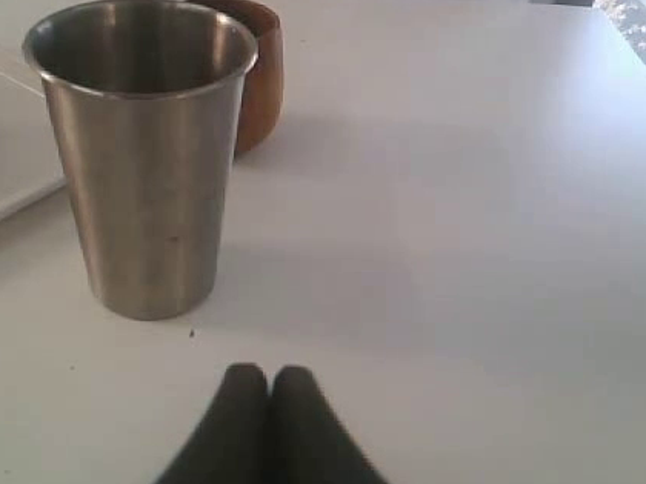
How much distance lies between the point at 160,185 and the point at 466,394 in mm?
156

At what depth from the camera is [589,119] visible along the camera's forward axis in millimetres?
548

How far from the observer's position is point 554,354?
353mm

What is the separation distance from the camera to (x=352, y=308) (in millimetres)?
364

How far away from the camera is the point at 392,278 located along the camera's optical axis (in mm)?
385

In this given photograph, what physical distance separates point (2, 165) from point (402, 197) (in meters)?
0.234

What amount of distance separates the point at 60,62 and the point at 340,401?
0.180 meters

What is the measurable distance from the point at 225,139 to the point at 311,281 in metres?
0.107

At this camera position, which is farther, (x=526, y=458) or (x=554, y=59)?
(x=554, y=59)

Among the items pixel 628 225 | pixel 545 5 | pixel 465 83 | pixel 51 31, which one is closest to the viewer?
pixel 51 31

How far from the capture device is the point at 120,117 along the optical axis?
258 millimetres

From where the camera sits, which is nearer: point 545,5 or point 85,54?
point 85,54

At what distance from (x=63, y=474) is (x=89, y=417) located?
0.027m

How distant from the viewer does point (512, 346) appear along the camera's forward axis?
1.161 feet

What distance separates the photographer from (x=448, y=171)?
474 mm

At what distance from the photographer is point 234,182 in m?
0.443

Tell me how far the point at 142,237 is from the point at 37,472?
0.097 m

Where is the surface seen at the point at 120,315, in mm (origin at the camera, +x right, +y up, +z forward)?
(-93, -34, 343)

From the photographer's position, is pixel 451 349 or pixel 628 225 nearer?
pixel 451 349

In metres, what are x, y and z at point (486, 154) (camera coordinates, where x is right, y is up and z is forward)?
(0.104, 0.056, 0.495)

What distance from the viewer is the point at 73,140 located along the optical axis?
277 mm

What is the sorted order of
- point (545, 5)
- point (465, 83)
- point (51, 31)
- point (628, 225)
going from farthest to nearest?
1. point (545, 5)
2. point (465, 83)
3. point (628, 225)
4. point (51, 31)

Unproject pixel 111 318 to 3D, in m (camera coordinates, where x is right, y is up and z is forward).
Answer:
(-0.097, -0.035, 0.342)
